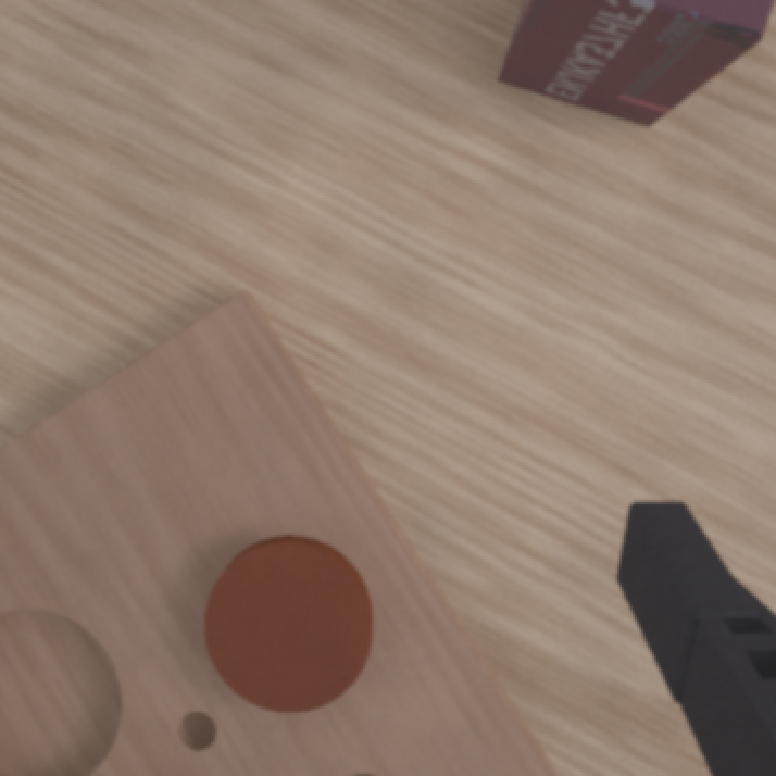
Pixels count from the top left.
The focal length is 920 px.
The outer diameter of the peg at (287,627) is 1.3 in.
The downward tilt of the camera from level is 86 deg.
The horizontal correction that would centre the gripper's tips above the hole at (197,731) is 2.3 in.
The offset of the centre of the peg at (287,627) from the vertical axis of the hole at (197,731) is 1.2 in.
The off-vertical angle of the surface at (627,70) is 0 deg.
